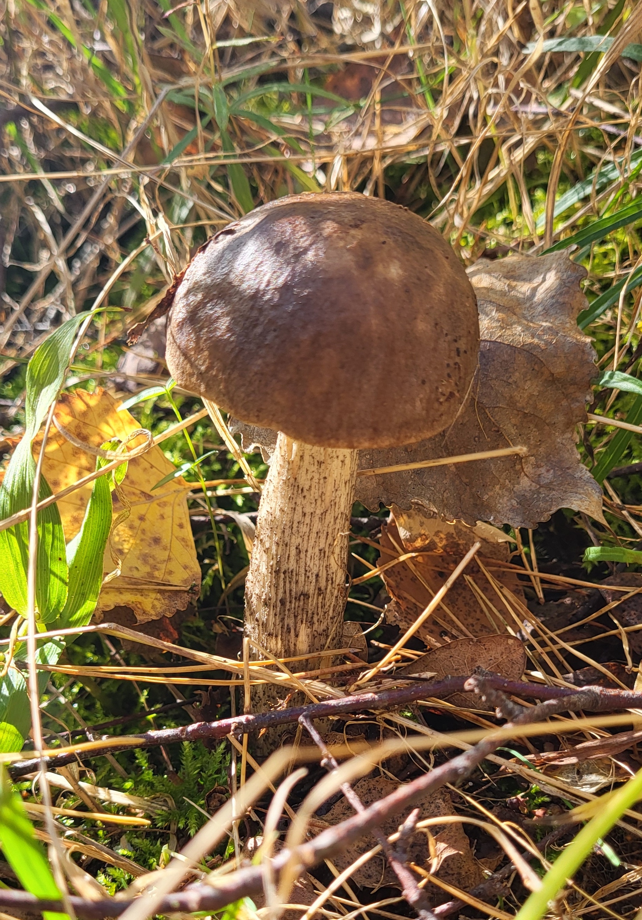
Estimate the camera's range to the twig at (327, 711).
(1) 2.1 in
(2) 6.7 in
(3) 3.8 in
(2) 6.7 in
what depth is the mushroom stem at
(1) 27.9 in
(2) 54.0 in
(3) 7.4 in
(4) 14.4 in
(3) 7.4 in
Is the camera more than 3 in away from the broad green leaf at (88, 558)?
(1) Yes
(2) No
(1) Yes
between the yellow birch leaf at (148, 516) and the mushroom which is further from camera
(1) the yellow birch leaf
(2) the mushroom
(1) the yellow birch leaf
Does the camera see point (296, 560) from a shorter distance than point (231, 282)?
(1) No
(2) Yes
(1) No
Who's farther from the camera here, the curled dry leaf at (503, 407) or point (203, 315)?
(1) point (203, 315)
(2) the curled dry leaf at (503, 407)
(2) the curled dry leaf at (503, 407)
How much is the distance from the mushroom at (321, 377) to the curled dry leaf at (503, 407)?
(1) 2.4 in
(2) 1.7 in
(3) 1.2 in
(1) 2.4 in
Estimate the real-world distance between point (231, 282) and point (203, 315).
0.3 in
